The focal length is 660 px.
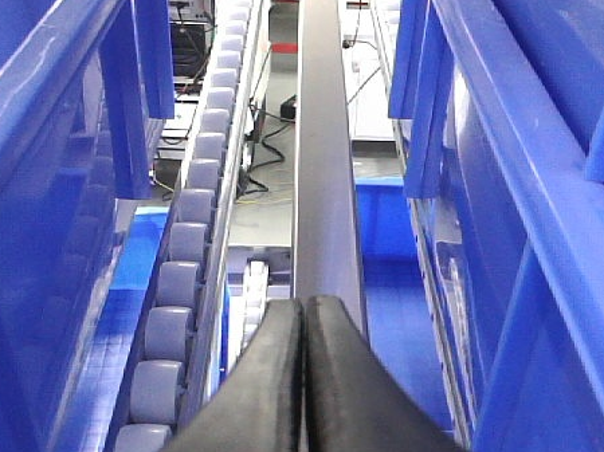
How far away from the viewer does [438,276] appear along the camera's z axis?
1.303ft

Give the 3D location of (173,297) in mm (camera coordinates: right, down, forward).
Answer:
(-71, 39, 373)

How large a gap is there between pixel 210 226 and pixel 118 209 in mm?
58

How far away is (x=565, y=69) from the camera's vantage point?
208 millimetres

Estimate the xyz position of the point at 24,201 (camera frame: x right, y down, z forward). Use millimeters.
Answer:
(-96, -9, 231)

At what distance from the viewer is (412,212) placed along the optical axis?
0.474 meters

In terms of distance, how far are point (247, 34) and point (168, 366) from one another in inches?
15.97

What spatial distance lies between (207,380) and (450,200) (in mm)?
162

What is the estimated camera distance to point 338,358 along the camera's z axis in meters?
0.094

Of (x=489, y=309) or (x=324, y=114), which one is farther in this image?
(x=324, y=114)

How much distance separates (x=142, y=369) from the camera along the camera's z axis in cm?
33.5

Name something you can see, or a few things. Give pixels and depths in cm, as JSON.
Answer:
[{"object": "metal rail", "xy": [322, 121], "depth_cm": 49.7}]

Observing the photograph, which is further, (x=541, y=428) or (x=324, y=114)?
(x=324, y=114)

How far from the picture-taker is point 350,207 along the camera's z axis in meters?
0.410

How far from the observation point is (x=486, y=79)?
218 millimetres

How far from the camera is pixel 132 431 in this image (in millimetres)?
315

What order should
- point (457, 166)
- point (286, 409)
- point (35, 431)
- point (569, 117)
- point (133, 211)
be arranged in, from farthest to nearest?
1. point (133, 211)
2. point (457, 166)
3. point (35, 431)
4. point (569, 117)
5. point (286, 409)

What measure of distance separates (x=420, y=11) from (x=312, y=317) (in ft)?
1.218
